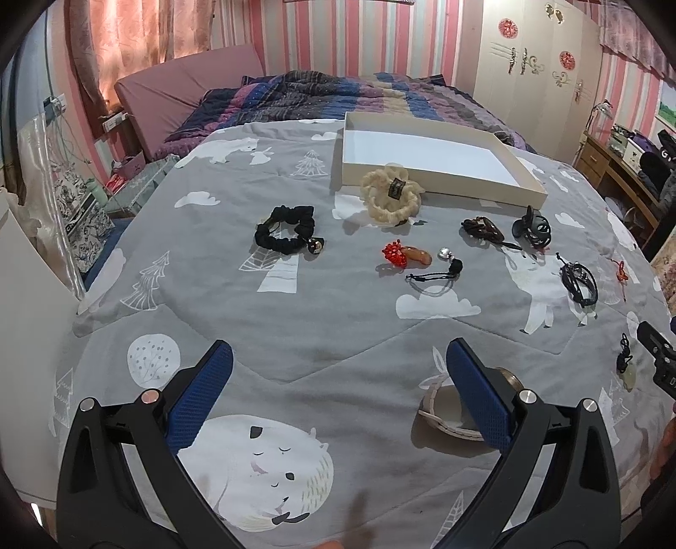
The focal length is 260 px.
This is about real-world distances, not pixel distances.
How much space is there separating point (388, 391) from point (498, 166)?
1.522ft

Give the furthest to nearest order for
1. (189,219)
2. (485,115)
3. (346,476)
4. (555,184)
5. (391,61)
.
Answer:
(391,61) > (485,115) > (555,184) > (189,219) > (346,476)

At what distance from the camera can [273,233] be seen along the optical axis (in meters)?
0.276

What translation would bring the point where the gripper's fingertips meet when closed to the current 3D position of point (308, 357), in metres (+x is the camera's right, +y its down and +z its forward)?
(-0.022, 0.032, 0.060)

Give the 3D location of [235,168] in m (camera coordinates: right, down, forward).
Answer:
(-0.165, -0.163, 0.375)

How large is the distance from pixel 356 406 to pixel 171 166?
4.758 feet

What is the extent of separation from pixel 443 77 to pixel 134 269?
10.582ft

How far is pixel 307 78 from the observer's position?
5.056ft

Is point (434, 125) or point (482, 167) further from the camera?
point (434, 125)

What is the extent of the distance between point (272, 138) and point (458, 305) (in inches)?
17.26

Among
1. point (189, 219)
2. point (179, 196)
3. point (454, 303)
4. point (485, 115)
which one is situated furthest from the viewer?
point (485, 115)

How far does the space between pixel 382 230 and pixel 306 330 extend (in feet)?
0.460

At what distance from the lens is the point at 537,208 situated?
325mm

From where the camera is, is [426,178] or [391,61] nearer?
[426,178]

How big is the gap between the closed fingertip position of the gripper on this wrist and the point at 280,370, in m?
0.079

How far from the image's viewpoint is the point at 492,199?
1.071 ft

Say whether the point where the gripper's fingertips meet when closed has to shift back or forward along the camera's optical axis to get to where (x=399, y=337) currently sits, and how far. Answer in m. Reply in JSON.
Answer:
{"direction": "forward", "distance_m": 0.071}

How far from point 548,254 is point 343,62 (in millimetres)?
2977

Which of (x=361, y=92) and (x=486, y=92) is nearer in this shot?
(x=361, y=92)

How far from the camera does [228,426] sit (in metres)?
0.151

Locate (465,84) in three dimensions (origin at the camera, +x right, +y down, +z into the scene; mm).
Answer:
(1302, -1886, 1934)

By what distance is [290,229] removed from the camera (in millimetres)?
281

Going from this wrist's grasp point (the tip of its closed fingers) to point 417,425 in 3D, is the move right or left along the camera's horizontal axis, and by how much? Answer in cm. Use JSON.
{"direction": "right", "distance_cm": 5.7}

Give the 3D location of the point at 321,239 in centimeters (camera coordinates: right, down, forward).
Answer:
(-1.7, -3.0, 26.2)

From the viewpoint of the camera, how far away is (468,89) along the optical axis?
6.217 ft

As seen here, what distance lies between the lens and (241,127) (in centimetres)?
50.5

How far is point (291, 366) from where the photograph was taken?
0.607 feet
